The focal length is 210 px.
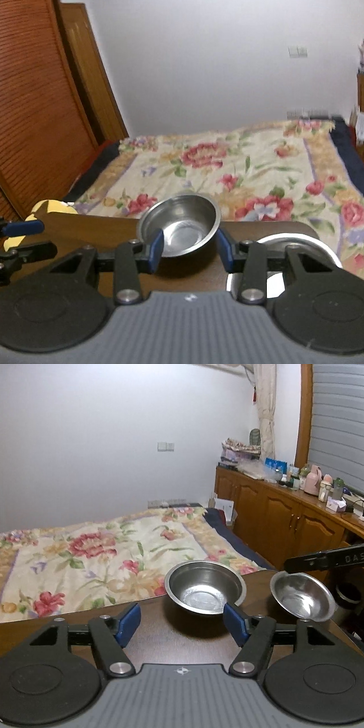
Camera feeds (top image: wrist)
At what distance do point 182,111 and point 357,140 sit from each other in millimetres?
1708

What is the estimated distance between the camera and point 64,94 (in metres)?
1.077

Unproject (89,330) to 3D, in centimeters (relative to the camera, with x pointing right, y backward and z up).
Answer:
(-2.3, -3.9, -3.7)

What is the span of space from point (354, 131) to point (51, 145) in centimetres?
174.9

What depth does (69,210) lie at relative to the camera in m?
0.741

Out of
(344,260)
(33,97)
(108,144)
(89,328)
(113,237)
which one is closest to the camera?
(89,328)

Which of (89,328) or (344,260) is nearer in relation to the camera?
(89,328)

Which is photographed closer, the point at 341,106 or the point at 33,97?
the point at 33,97

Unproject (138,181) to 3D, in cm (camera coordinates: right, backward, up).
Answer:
(-21.9, -106.8, 0.4)

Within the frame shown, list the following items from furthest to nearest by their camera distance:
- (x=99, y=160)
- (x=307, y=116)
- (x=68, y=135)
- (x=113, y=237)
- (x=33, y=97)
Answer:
(x=307, y=116), (x=99, y=160), (x=68, y=135), (x=33, y=97), (x=113, y=237)

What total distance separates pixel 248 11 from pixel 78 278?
205.6cm

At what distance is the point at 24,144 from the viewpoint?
33.80 inches

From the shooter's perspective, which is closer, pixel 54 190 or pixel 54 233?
pixel 54 233

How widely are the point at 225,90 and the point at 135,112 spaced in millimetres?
1029

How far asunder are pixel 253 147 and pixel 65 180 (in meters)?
1.082

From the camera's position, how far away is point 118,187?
1.057m

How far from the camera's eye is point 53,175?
104.6 centimetres

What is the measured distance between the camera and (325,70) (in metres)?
1.388

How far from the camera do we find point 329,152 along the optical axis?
826 mm

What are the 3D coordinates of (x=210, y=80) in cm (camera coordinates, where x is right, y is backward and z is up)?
(26.5, -183.3, 96.3)

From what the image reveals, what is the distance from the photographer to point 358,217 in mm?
504

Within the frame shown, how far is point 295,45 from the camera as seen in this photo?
1.370 meters

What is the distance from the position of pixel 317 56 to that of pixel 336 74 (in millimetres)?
241
